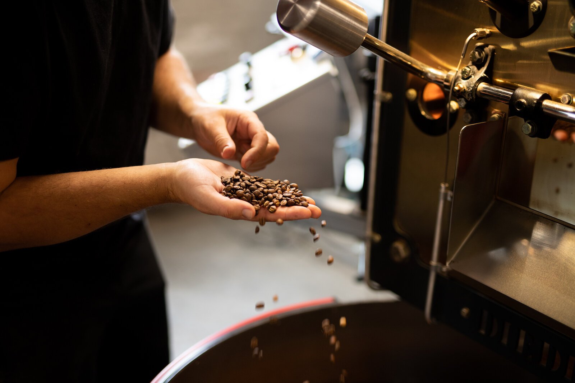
depth of the thin wire
Use centimetres. Roughly is fine. Write numbers in words. Answer: eighty-nine centimetres
Does the stainless steel tube at (x=404, y=61) fit in 3 centimetres of space side to side? Write 1 for yes and 0 for no. Answer: 1
